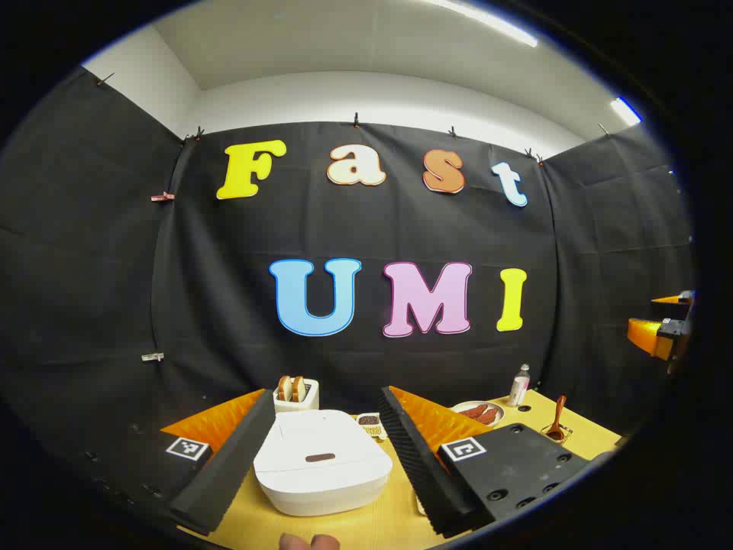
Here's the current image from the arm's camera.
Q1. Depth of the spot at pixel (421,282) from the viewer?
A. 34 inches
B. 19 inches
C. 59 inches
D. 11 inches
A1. A

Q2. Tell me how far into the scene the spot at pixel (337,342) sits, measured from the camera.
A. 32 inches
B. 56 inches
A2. A

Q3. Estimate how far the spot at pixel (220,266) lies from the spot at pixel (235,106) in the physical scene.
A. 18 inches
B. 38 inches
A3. B

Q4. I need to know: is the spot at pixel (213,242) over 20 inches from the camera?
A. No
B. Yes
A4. B

